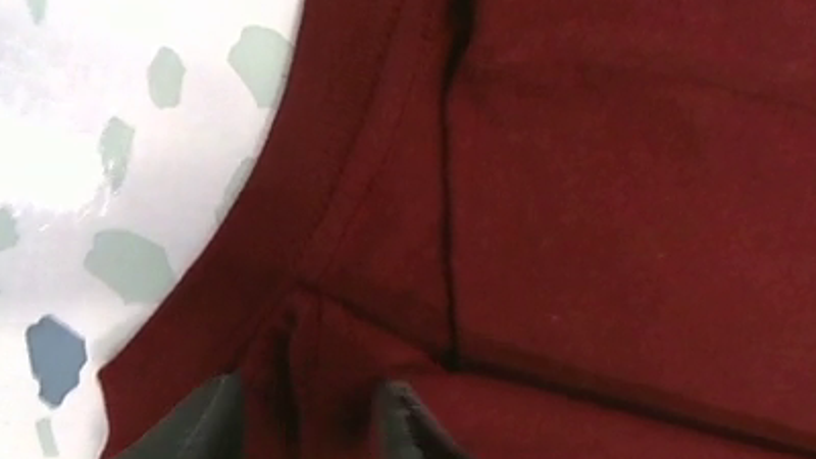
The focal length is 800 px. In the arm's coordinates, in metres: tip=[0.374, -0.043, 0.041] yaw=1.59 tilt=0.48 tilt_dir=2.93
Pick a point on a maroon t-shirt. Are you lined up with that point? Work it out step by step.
Maroon t-shirt: pixel (621, 174)
Spot straight below the gripper: (299, 338)
Offset right in the image ≈ 0.069 m
Offset up in the image ≈ 0.034 m
Image right, in the arm's axes = (cos(yaw), sin(yaw)) = (cos(1.59), sin(1.59)) = (-0.019, 1.000)
Image up, in the arm's axes = (-sin(yaw), cos(yaw)) = (-1.000, -0.019)
Move = offset right × image right + offset up × image up = 0.069 × (-0.019, 1.000) + 0.034 × (-1.000, -0.019) = (-0.035, 0.068) m
New position = tip + move = (0.374, -0.043) + (-0.035, 0.068) = (0.339, 0.025) m
Length of the move = √((-0.035)² + 0.068²) = 0.076 m
Lined up (within 0.02 m)? 0.076 ≥ 0.02, so no
